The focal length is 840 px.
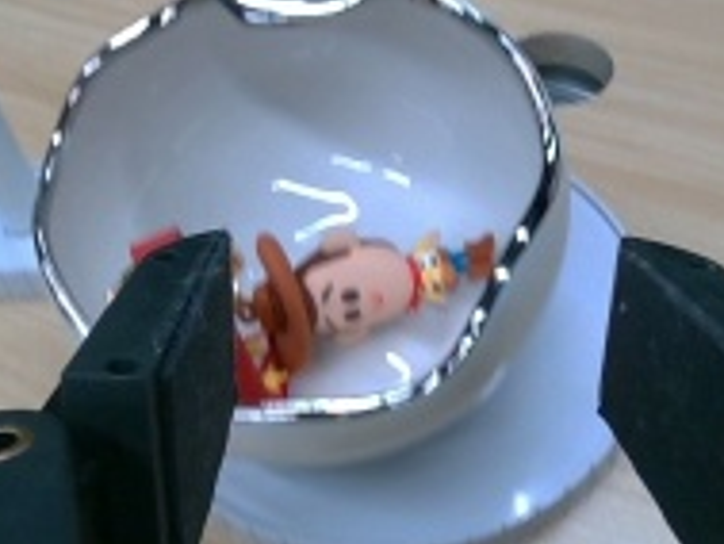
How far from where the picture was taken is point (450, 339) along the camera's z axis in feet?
0.81

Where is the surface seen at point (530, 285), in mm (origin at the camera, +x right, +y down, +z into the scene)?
(39, 3, 192)

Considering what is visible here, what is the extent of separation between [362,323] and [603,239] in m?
0.10

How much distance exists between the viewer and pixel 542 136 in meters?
0.20

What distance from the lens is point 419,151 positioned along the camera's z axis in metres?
0.25

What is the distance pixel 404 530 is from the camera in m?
0.22

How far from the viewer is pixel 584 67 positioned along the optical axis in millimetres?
370

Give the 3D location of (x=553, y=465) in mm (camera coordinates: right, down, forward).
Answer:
(53, 54, 231)

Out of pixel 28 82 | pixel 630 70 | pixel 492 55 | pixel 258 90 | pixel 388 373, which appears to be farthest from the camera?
pixel 28 82

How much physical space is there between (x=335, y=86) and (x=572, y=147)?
115 mm

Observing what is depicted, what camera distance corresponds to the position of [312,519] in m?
0.23

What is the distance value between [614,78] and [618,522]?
0.637 ft

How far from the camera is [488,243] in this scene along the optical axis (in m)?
0.24

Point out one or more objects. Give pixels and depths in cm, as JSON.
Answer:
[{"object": "cup", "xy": [312, 197], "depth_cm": 26.7}]

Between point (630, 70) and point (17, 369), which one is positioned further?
point (630, 70)

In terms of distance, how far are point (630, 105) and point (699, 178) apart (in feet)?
0.15

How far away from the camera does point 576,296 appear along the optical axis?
0.873 feet

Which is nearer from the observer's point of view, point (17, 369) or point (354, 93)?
point (354, 93)
